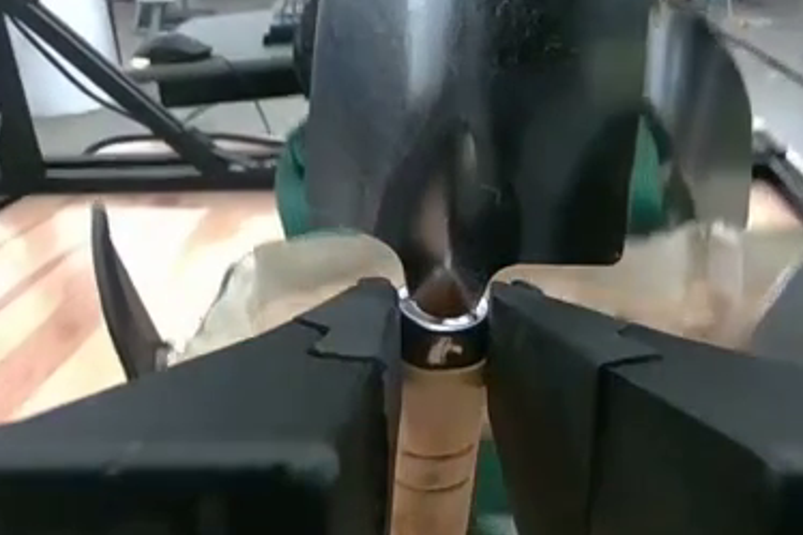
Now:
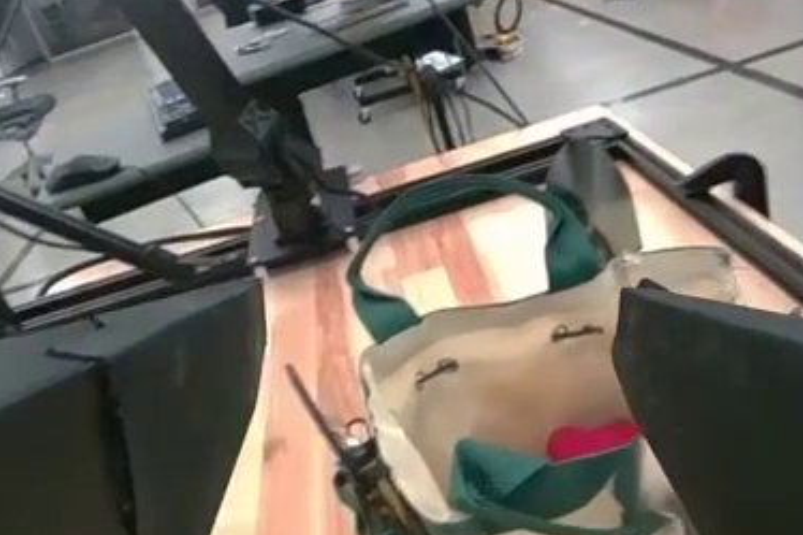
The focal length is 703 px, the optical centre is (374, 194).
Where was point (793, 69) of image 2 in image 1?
out of view
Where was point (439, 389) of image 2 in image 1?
hidden
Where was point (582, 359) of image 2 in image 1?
hidden
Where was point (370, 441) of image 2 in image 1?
hidden
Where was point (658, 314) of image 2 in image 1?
on the gripper
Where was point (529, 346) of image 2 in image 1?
hidden
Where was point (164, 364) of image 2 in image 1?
on the gripper
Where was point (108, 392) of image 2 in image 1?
on the gripper
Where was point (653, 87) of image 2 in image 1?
out of view
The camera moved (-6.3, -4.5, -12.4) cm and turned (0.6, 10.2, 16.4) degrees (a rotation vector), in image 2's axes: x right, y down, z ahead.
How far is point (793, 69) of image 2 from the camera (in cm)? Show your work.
Match in image 1: out of view, so can't triangulate
Depth ≈ 287.3 cm
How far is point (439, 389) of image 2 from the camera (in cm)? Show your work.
Match in image 1: hidden, so can't triangulate
Depth ≈ 36.6 cm
